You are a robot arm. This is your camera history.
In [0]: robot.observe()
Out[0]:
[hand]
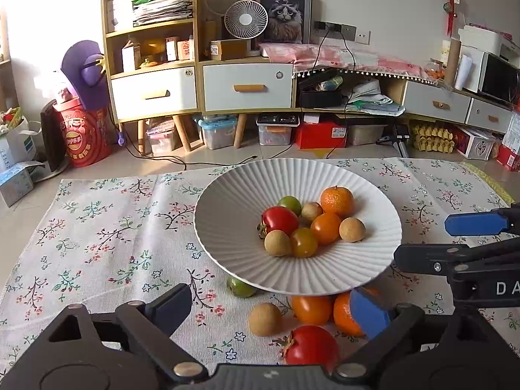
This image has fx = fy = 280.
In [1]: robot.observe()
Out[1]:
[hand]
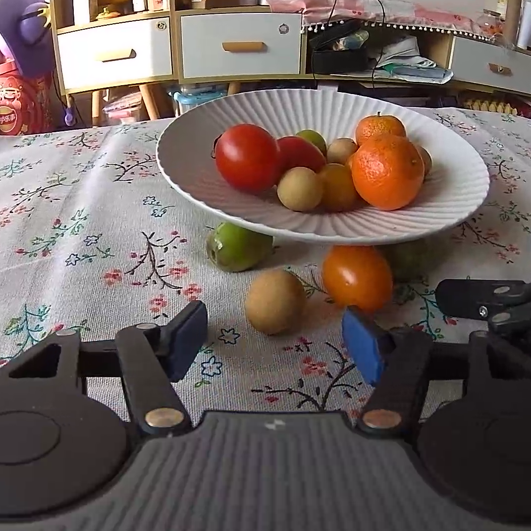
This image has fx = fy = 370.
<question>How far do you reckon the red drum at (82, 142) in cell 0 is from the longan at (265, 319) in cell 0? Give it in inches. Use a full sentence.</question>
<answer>A string stretched from the red drum at (82, 142) in cell 0 to the longan at (265, 319) in cell 0 would measure 50.4 inches.</answer>
